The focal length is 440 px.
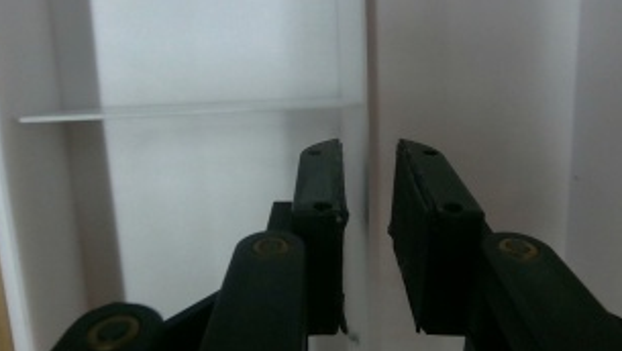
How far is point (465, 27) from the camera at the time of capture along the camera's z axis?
16.8 centimetres

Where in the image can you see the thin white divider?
(366, 68)

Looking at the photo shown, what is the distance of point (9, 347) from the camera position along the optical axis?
0.232 metres

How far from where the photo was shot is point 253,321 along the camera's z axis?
58 millimetres

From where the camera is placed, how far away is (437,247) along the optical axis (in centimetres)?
7.4

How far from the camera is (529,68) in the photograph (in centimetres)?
17.0

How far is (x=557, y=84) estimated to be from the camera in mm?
171
